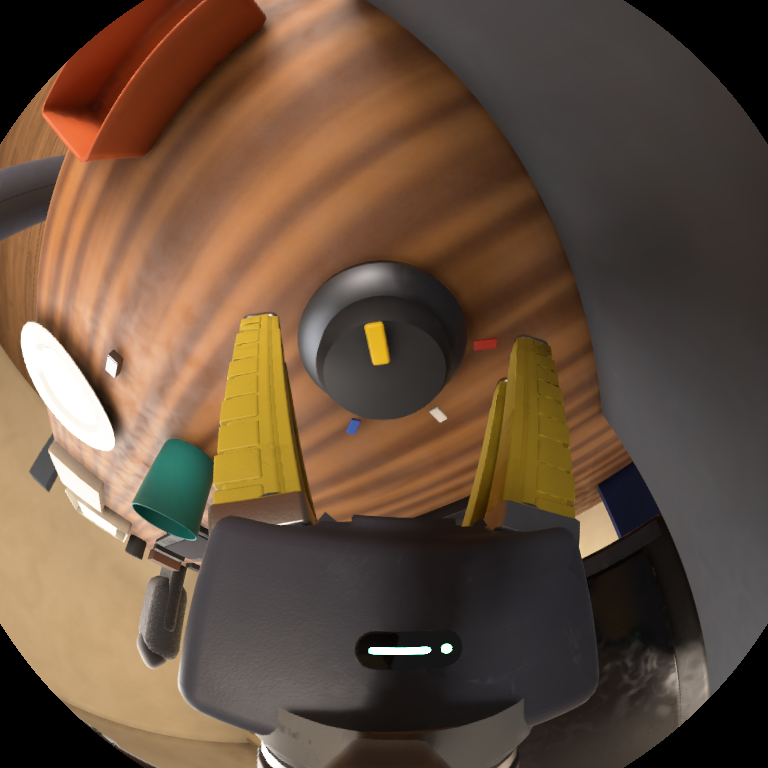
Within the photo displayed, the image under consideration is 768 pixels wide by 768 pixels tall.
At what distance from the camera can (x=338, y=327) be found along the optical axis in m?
0.150

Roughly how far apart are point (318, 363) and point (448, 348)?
81 millimetres

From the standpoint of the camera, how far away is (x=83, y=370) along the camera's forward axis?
19.3cm

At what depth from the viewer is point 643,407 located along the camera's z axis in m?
0.146

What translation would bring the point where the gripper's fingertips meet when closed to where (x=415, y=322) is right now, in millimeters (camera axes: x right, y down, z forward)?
(10, -18, 2)

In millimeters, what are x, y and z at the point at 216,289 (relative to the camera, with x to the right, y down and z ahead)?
(-122, -69, 164)

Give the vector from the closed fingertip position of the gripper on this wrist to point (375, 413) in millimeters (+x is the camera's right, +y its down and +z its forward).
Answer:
(-13, 36, 39)

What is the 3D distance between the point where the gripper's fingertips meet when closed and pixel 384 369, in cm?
1.7

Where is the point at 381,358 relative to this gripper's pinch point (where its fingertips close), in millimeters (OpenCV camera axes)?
(-8, 2, 4)

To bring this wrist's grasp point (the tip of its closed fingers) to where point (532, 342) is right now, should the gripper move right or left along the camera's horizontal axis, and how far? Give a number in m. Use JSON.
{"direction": "right", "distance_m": 0.069}

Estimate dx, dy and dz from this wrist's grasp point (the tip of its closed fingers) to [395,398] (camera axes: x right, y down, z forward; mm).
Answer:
(0, 26, 28)

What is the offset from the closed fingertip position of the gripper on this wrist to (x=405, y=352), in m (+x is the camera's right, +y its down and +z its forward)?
(0.005, -0.001, 0.008)

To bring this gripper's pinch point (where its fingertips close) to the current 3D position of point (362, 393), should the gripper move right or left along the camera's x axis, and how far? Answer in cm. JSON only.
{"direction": "left", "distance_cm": 2.0}

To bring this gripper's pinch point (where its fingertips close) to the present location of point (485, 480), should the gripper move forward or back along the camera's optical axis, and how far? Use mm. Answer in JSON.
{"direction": "back", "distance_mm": 46}

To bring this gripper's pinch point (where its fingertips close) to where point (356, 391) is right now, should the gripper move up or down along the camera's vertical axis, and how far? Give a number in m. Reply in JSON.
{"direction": "down", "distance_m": 0.021}

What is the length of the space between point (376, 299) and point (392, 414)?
0.256 ft

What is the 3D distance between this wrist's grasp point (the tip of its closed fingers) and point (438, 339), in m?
0.028

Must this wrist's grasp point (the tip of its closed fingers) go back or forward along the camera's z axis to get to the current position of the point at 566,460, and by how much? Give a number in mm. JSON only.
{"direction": "back", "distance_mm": 76}

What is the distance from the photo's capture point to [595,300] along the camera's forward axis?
0.498 ft

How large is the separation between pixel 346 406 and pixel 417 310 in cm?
7.8
